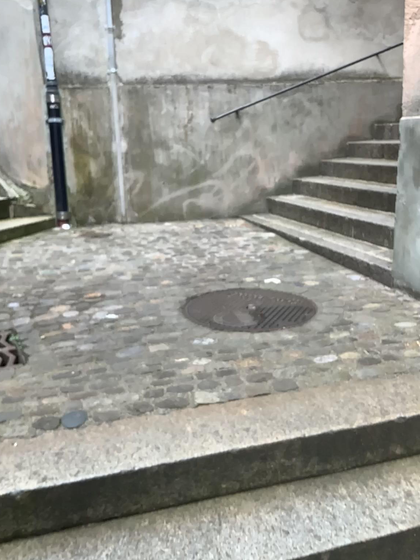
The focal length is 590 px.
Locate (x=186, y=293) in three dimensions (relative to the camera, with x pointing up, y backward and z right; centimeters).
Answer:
(-8, -344, -14)

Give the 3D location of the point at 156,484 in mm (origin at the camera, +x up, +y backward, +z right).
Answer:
(-601, -1770, -157)

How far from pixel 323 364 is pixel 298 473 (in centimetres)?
61

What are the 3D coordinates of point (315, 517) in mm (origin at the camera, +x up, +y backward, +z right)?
(-690, -1752, 306)

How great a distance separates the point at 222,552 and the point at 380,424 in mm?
683

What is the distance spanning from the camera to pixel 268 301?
3.25 metres

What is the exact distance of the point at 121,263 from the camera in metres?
4.12

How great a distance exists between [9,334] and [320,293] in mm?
1682

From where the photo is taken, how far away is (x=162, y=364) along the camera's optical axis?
96.9 inches

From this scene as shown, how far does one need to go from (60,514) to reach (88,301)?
1751 millimetres

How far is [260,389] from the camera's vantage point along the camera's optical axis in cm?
222

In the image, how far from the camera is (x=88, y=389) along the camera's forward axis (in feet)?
7.35

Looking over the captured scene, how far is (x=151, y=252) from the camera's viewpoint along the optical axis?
4398mm

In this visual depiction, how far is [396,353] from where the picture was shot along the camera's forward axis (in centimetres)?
250

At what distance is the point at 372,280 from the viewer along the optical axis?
356 centimetres

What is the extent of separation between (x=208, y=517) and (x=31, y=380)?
3.12 feet

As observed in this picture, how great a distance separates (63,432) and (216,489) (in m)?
0.52

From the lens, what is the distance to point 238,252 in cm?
433
